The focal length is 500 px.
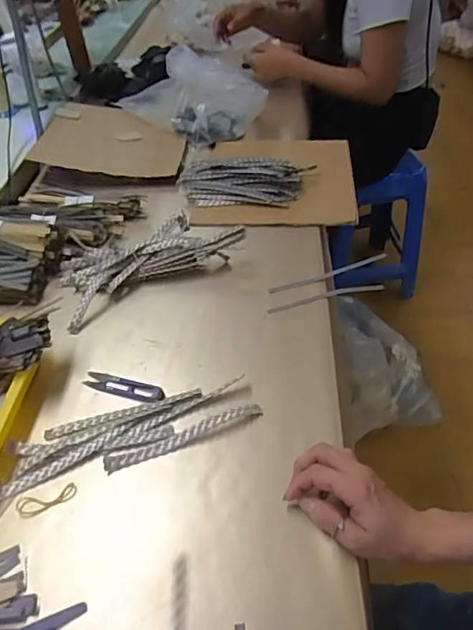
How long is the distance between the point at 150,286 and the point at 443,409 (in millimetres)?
949

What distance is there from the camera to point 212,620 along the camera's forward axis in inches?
15.79

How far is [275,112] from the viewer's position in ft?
3.996

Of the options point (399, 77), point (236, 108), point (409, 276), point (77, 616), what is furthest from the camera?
point (409, 276)

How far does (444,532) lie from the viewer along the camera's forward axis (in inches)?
16.86

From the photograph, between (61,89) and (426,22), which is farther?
(61,89)

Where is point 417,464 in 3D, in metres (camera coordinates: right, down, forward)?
(0.428, 0.353, 1.180)

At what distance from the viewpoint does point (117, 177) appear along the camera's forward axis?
881 mm

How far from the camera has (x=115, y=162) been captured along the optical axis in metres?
0.883

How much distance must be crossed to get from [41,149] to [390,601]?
0.858 meters

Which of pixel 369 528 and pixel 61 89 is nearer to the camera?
pixel 369 528

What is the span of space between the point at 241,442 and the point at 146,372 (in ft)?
0.470

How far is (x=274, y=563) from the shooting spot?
1.404 ft

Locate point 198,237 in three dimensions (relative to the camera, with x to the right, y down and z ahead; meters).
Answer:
(-0.055, -0.114, 0.729)

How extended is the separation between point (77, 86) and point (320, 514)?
1091mm

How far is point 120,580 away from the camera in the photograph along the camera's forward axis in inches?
16.77

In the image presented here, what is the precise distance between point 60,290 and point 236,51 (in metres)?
0.975

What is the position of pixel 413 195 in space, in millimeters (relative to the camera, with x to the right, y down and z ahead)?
(496, -334, 1396)

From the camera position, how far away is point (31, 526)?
0.462 m

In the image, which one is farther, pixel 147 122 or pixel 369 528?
pixel 147 122

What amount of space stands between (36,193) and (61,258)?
0.678ft

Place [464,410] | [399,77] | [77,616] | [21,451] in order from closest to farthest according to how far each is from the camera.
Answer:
[77,616] < [21,451] < [399,77] < [464,410]

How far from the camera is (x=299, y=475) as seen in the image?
0.455 metres
